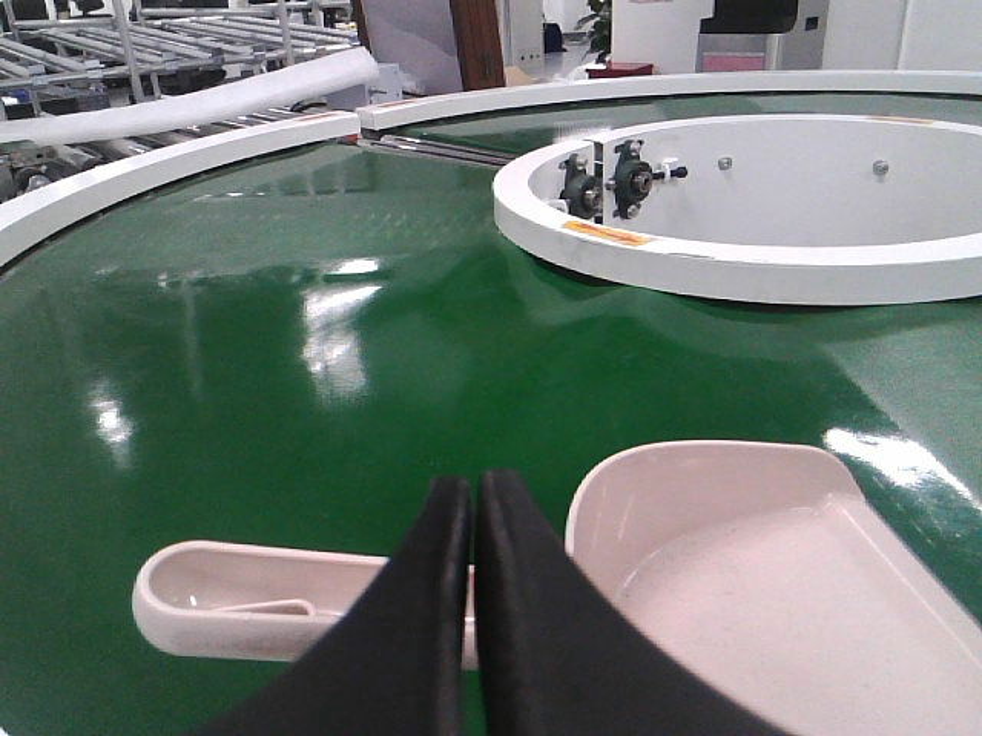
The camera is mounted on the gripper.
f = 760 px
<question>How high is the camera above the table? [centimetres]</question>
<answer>23.6 centimeters</answer>
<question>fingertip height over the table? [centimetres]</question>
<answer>15.9 centimeters</answer>
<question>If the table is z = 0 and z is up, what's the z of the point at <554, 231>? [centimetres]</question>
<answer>3.6 centimeters</answer>
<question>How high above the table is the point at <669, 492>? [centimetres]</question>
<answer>2.9 centimeters</answer>
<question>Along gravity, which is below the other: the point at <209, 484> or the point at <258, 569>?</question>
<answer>the point at <209, 484></answer>
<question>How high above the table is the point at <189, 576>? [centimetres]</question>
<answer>6.8 centimeters</answer>
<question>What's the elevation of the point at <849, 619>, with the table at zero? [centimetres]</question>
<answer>0.0 centimeters</answer>
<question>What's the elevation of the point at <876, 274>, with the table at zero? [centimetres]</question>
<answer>2.9 centimeters</answer>
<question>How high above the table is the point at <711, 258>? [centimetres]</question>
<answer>3.7 centimeters</answer>
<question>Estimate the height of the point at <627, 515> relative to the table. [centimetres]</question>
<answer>3.0 centimeters</answer>
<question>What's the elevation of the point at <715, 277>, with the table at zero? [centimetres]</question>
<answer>2.2 centimeters</answer>
